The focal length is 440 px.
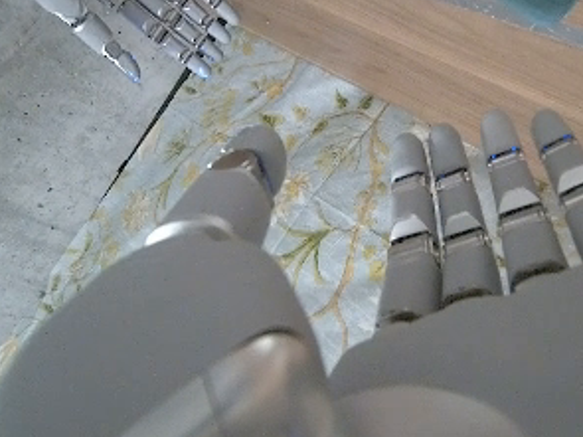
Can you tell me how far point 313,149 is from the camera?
2.280ft

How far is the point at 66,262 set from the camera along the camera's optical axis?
96.4 cm

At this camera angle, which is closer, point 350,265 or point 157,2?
point 157,2

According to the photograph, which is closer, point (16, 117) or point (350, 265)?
point (350, 265)

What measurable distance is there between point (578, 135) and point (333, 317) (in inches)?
13.31

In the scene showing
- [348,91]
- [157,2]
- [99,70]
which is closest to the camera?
[157,2]

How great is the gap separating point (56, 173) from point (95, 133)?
100mm

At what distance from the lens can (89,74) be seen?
3.188 ft

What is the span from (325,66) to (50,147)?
0.58 m

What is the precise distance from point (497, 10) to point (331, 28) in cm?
30.1

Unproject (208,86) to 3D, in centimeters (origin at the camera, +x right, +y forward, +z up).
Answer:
(-14.7, 89.7, 23.5)

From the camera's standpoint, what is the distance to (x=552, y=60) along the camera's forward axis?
0.30 metres

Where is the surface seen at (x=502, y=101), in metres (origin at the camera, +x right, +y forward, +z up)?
(0.218, 0.412, 0.112)

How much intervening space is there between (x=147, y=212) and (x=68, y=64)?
30.8 cm

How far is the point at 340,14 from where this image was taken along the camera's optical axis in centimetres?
52.3

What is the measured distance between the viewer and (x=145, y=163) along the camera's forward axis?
0.93 m

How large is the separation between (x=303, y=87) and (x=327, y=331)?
1.285ft

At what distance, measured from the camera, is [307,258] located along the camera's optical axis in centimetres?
61.2

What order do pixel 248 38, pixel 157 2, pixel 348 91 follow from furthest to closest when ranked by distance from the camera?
pixel 248 38 > pixel 348 91 > pixel 157 2

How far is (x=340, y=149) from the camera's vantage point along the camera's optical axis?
662 millimetres

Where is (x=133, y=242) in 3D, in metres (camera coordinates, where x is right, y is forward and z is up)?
(-0.257, 0.867, -0.034)

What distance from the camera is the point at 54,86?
3.112 ft

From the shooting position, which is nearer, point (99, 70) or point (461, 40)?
point (461, 40)
